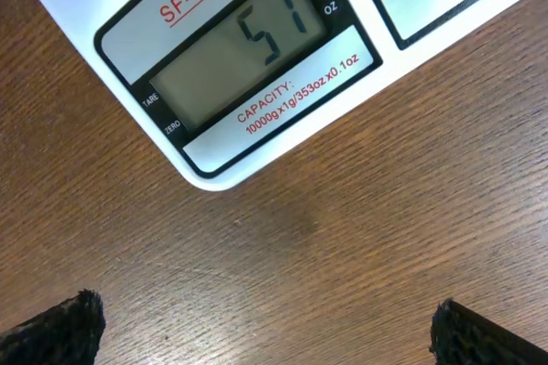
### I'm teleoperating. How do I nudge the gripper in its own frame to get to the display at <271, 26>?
Estimate: 0 mm right, 71 mm up and 40 mm forward.

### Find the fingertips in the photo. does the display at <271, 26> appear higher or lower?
In the photo, the display at <271, 26> appears higher than the fingertips.

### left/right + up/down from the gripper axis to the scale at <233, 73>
Aligning the claw with the scale at <233, 73> in the tool frame takes 11 mm left and 58 mm up.

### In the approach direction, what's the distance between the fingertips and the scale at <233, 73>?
Looks like 40 mm.

